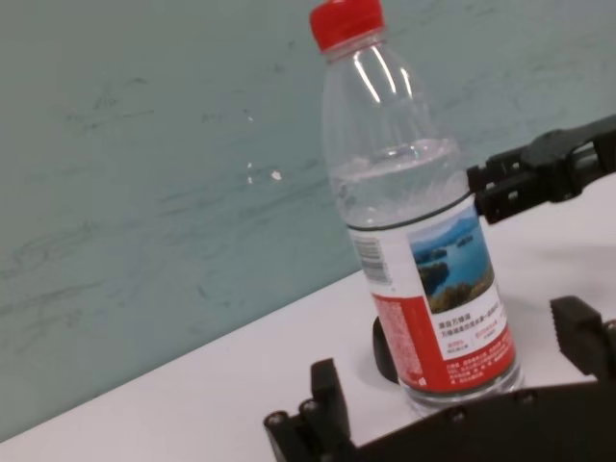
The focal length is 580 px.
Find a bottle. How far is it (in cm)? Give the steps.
Position in the image: (405, 204)
Edges: (343, 217), (467, 181)
Span in the image = √((467 - 343)² + (217 - 181)²) = 129 px
Physical span ≈ 5.9 cm
Distance from the camera = focal length × physical span / span in the image = 580 × 5.9 / 129 = 26.5 cm
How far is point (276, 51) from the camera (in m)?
0.537
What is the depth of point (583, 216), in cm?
54.8
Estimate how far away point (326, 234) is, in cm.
58.2
